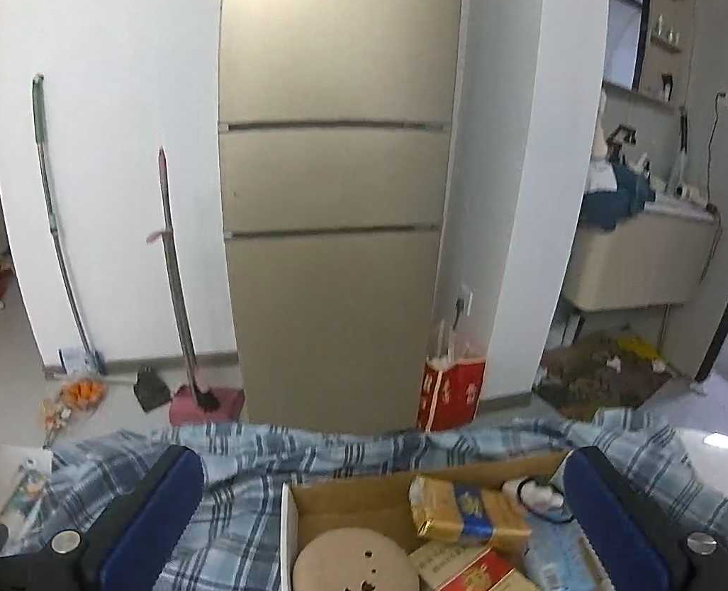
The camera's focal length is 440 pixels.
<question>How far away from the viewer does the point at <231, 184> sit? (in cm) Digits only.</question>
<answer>92.0</answer>
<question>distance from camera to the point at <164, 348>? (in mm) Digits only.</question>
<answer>1641</answer>
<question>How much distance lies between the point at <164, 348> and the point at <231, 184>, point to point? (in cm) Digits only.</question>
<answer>99.9</answer>
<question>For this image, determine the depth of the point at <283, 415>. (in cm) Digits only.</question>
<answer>125.4</answer>
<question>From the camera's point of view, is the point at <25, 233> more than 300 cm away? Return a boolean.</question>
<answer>False</answer>
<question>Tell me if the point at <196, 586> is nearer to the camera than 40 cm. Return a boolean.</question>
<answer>True</answer>
